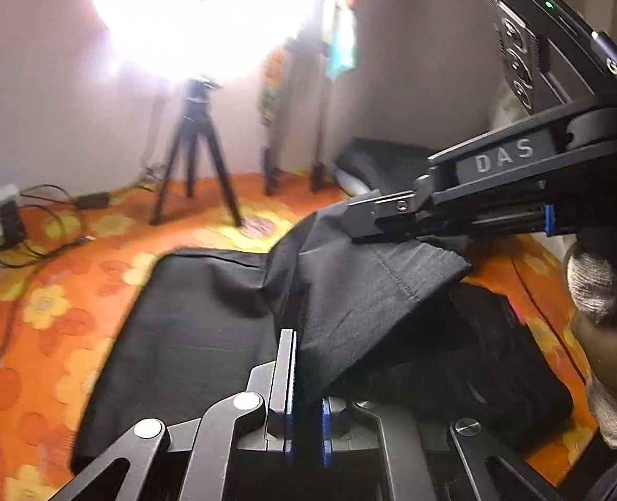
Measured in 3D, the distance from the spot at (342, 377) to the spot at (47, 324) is 13.2 in.
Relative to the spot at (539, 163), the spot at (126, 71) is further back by 12.1 in.
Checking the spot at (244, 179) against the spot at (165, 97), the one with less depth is the spot at (165, 97).
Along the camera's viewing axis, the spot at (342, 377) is 3.5 in out.
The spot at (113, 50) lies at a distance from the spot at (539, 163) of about 21.2 in.
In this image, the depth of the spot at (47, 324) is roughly 9.8 in.
